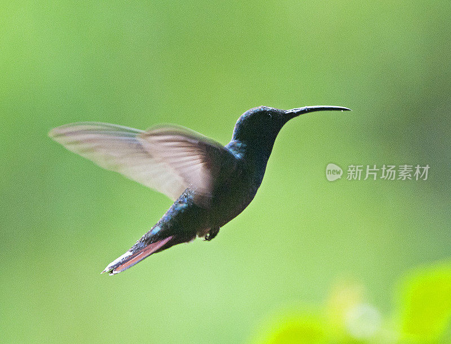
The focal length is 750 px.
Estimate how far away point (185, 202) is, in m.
0.305
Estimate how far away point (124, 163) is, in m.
0.294
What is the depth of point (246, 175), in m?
0.285
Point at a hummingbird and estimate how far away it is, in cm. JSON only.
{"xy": [184, 171], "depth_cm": 28.9}
